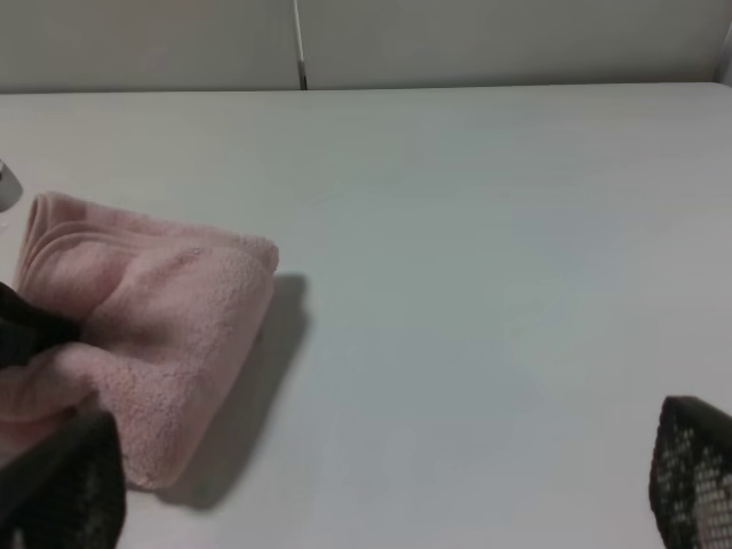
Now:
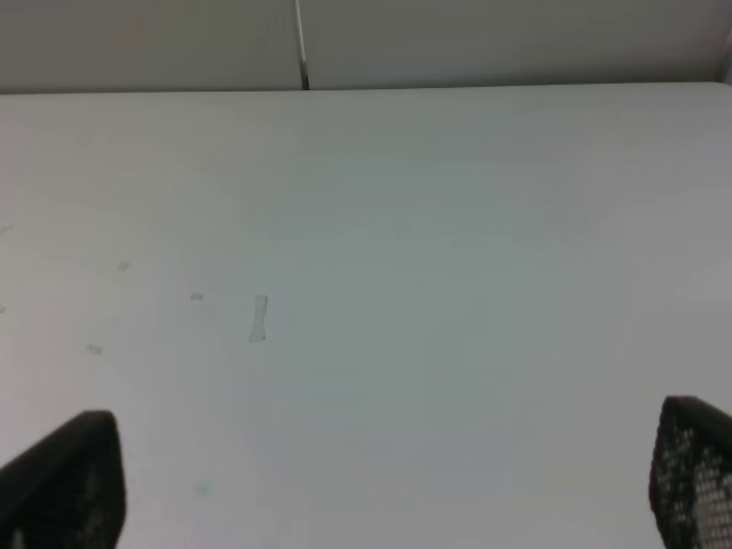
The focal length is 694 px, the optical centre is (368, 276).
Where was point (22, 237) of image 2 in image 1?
[20, 237]
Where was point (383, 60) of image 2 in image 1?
[382, 59]
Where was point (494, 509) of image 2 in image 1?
[494, 510]
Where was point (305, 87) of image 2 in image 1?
[304, 87]
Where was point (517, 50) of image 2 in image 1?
[516, 50]
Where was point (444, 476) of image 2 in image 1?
[443, 477]
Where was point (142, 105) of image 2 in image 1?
[140, 105]
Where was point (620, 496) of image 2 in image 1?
[619, 497]
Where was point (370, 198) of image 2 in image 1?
[369, 198]
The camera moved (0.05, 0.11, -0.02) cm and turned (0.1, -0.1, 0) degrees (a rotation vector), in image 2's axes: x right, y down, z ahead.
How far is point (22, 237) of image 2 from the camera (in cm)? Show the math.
Match in image 1: (20, 237)
Lens distortion: small
Without the rotation = (20, 237) rotated by (-0.1, 0.1, 0) degrees = (22, 238)
Shift in y = 238 - 237 = 1 px, too small to triangulate
Depth by eye ≈ 51.3 cm
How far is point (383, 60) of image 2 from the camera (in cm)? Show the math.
Match in image 1: (382, 59)
Lens distortion: small
Without the rotation = (382, 59) rotated by (-0.1, 0.1, 0) degrees = (383, 60)
Shift in x = 383 - 383 = 0 px, too small to triangulate
Depth by eye ≈ 66.7 cm
